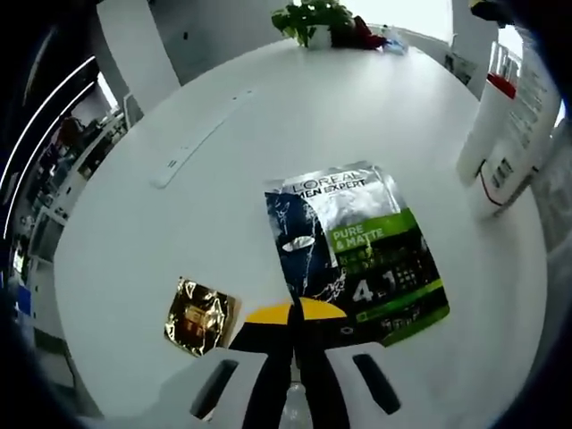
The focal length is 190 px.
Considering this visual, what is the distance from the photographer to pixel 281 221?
0.506ft

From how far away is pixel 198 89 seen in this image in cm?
48.4

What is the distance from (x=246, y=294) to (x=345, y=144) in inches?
7.15

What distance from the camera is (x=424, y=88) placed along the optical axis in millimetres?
282

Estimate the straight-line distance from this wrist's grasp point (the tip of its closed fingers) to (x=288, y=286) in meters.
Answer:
0.002

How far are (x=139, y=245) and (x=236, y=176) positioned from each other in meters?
0.148

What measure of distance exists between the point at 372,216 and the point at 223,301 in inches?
5.32

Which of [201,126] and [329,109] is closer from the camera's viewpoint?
[329,109]

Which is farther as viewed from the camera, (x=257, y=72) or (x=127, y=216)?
(x=257, y=72)

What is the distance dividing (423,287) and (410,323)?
0.029 metres

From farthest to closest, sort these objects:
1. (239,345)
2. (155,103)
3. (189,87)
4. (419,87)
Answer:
(155,103)
(189,87)
(419,87)
(239,345)

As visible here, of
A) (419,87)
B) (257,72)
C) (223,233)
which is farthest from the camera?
(257,72)

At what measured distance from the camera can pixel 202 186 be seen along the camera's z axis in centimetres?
20.1

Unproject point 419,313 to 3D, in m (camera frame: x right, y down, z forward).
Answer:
(0.092, 0.070, 0.098)

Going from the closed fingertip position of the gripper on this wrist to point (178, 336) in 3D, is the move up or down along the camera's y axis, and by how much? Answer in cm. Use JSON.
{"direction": "down", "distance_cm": 5.3}

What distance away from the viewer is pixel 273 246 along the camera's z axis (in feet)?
0.486

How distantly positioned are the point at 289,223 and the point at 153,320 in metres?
0.163

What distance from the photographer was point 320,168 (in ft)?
0.599

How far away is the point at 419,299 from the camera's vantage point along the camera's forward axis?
0.337 feet

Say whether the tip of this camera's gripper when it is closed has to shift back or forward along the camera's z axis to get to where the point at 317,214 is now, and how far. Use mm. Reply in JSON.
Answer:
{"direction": "forward", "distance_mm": 28}

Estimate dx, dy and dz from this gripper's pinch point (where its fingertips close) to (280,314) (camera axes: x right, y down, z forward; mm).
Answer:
(-3, 1, -37)

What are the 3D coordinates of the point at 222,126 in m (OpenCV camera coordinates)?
(-0.112, -0.144, 0.272)

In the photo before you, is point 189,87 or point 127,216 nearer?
point 127,216

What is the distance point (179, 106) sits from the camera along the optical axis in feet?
1.399

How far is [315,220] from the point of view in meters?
0.149

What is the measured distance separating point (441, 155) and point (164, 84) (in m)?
2.951

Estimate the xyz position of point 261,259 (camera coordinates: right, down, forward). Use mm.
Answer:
(-22, 35, 143)
